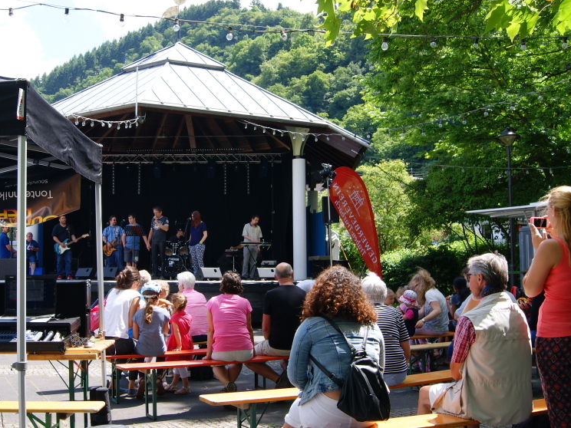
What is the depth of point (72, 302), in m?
5.359
